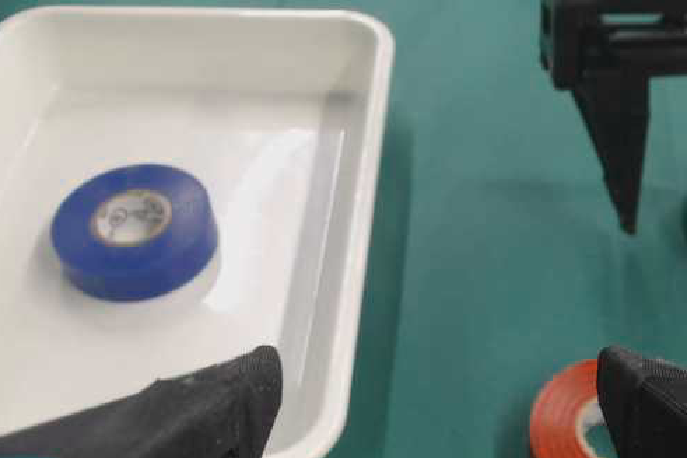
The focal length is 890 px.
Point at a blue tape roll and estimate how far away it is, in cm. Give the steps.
Position in the image: (135, 234)
Endpoints: (58, 252), (211, 214)
Size in the image = sqrt((211 - 58)^2 + (252 - 214)^2) = 158 px
Real size: about 7.2 cm
Depth = focal length * real size / size in the image = 890 * 7.2 / 158 = 40.6 cm
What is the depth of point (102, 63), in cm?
50.8
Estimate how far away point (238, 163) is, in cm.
47.9
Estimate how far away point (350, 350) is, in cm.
35.5
